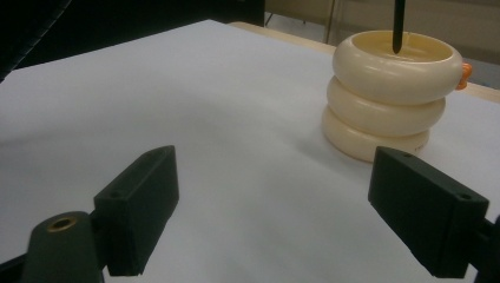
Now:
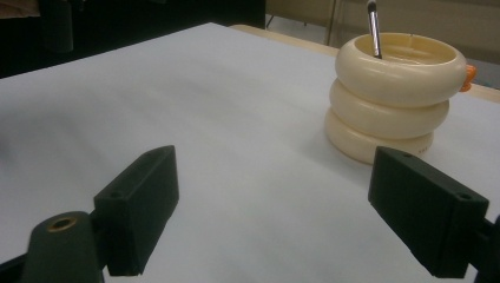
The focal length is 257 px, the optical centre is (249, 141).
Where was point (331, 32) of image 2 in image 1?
[330, 30]
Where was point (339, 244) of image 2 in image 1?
[334, 240]
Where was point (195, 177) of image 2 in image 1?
[192, 174]
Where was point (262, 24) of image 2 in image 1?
[261, 21]
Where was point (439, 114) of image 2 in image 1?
[435, 112]
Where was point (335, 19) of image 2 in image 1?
[334, 18]
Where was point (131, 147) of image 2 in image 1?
[129, 144]
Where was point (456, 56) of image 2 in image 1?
[453, 54]
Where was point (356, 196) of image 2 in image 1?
[353, 193]
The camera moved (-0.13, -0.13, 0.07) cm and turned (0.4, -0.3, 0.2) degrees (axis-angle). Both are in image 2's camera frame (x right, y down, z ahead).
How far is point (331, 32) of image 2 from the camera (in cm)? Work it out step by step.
Match in image 1: (330, 30)
Lens distortion: small
Without the rotation = (330, 30) rotated by (-0.4, 0.3, -0.2) degrees = (331, 32)
Shift in x = 331 - 331 = 0 px, too small to triangulate
Depth by eye ≈ 142.8 cm
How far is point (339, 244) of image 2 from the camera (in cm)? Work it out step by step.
Match in image 1: (334, 240)
Lens distortion: small
Without the rotation = (334, 240) rotated by (-0.4, 0.3, -0.2) degrees = (336, 242)
Shift in x = 336 - 339 = -3 px, too small to triangulate
Depth by eye ≈ 18.7 cm
